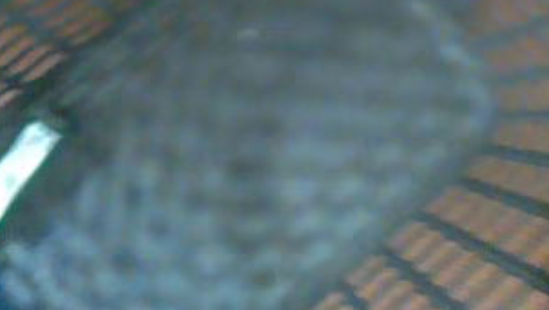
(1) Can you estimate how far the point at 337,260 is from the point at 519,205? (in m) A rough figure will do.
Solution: 0.14
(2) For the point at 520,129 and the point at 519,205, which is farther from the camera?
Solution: point at 520,129
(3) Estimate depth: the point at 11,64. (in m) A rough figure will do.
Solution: 0.33
